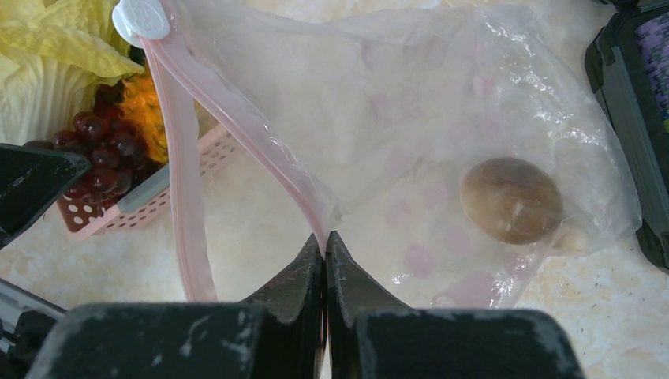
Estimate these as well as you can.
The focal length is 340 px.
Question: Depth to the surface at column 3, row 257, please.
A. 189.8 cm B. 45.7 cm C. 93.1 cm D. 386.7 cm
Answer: B

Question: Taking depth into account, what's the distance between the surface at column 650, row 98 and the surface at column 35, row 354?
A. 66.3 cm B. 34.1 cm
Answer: A

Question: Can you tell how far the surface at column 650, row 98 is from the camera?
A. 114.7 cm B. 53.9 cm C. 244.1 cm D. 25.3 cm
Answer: D

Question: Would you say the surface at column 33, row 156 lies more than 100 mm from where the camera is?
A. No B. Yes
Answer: B

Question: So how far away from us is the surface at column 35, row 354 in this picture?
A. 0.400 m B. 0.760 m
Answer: A

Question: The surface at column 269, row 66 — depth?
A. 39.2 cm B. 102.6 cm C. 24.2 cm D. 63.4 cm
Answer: A

